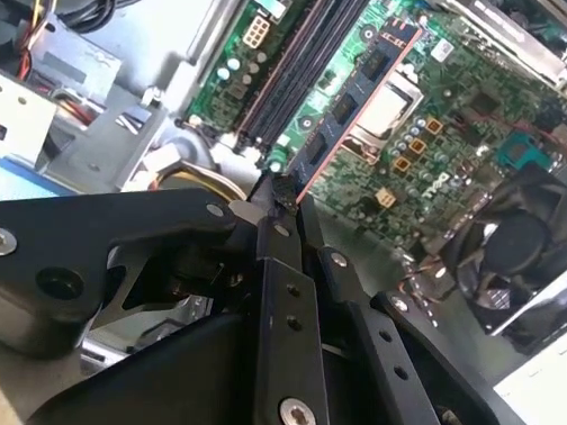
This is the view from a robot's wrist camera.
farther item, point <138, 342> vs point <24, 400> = Point <138, 342>.
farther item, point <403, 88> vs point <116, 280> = Point <403, 88>.
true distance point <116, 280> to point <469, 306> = 26.2 cm.
